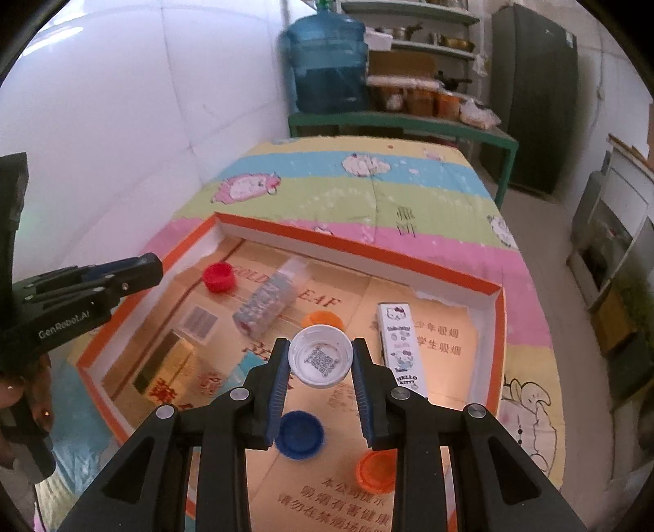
pixel of the white cap: <321, 360>
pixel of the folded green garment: no folded green garment visible
blue cap (x, y): <301, 434>
red cap position in the image: <219, 276>
